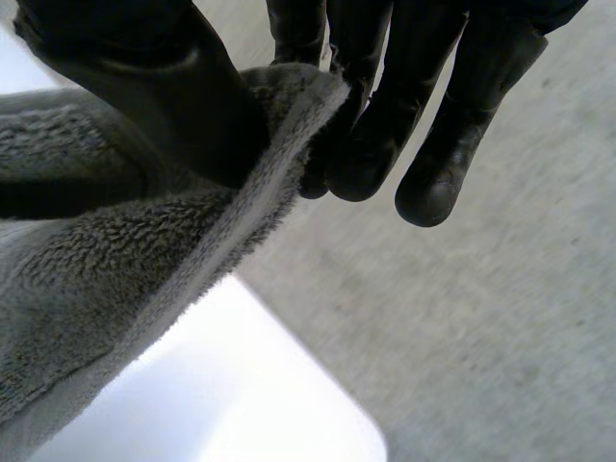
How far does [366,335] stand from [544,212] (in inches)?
14.09

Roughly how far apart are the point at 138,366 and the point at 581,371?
2.181 ft

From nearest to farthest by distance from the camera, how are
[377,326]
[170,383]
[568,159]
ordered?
[170,383] → [568,159] → [377,326]

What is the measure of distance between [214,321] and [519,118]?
0.563 m

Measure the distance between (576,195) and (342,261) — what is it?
1.247 feet

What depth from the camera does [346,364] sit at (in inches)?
27.91

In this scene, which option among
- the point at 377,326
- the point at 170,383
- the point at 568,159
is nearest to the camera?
the point at 170,383

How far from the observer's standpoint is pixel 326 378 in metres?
0.696

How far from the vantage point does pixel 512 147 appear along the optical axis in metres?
0.588

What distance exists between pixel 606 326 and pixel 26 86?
3.483ft

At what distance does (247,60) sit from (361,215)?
0.342 meters

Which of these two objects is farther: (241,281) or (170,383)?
(241,281)

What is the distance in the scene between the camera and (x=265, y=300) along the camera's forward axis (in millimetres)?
732

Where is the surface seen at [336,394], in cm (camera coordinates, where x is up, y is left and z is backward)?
(-30.0, -5.7, -68.2)

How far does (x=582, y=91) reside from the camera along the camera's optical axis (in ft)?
1.815

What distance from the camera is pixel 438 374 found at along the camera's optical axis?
66.8cm

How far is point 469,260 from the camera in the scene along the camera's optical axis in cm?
62.7

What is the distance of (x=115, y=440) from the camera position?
34.3 centimetres

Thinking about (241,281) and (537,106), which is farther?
(241,281)

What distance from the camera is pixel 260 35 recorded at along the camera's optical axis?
26.07 inches

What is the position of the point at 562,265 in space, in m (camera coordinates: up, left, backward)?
(-0.059, -0.407, -0.592)

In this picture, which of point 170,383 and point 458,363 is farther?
point 458,363

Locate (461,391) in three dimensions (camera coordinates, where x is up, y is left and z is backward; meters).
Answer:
(-0.287, -0.276, -0.661)
